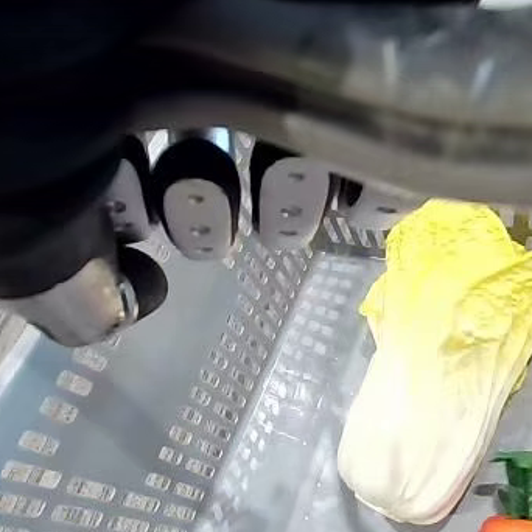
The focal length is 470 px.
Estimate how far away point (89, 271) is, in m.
0.087
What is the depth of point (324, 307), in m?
0.384
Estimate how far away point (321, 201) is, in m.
0.091
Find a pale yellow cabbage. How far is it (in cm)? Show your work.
Position in the image: (464, 301)
Opposite edges: (355, 491), (503, 224)
Span in pixels = sqrt((503 - 355)^2 + (491 - 224)^2) = 305 px
Physical span ≈ 17.8 cm
Distance = focal length * physical span / span in pixels = 470 * 17.8 / 305 = 27.4 cm
